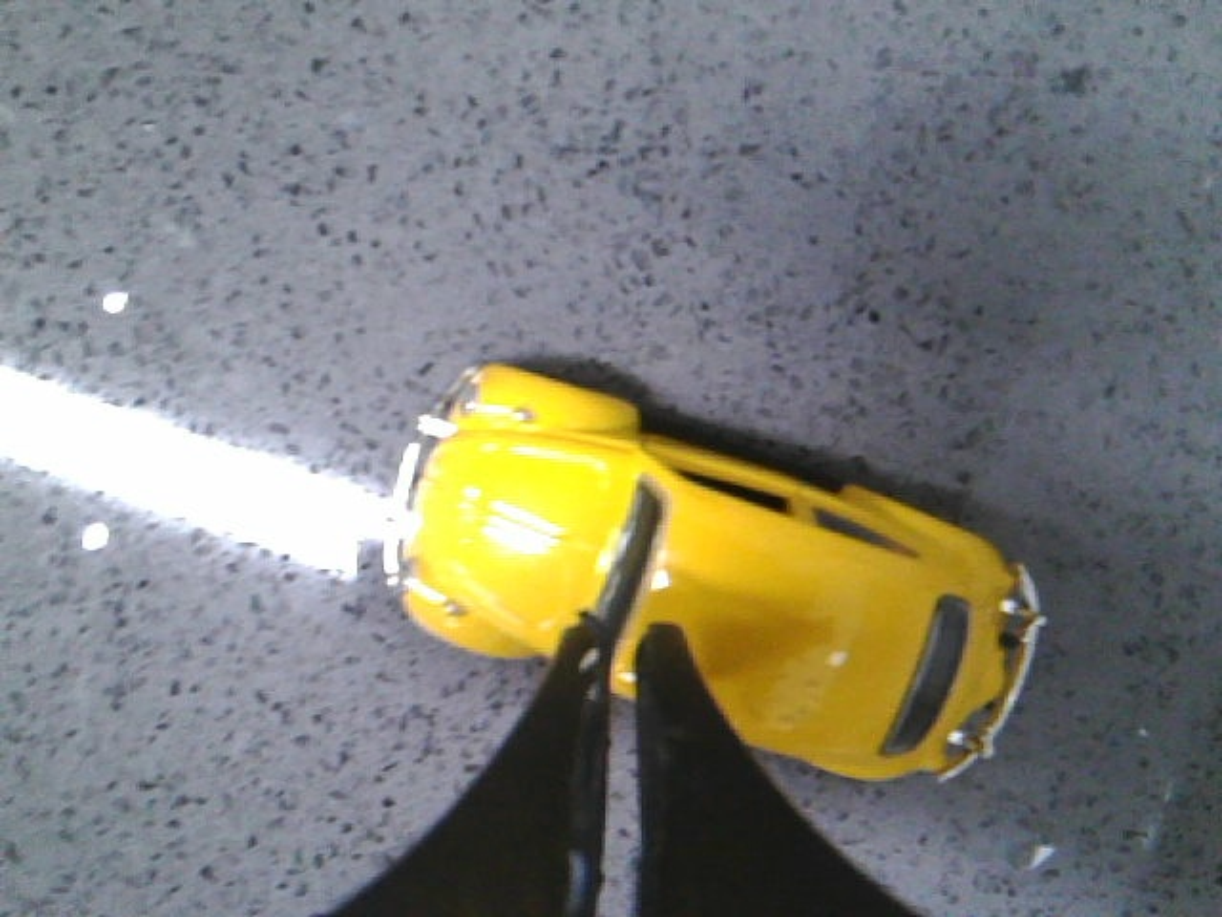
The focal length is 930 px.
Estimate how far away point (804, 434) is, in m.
0.17
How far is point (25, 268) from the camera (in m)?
0.17
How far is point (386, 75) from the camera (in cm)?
16.9
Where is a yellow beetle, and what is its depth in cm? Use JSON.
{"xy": [863, 631], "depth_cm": 13.7}
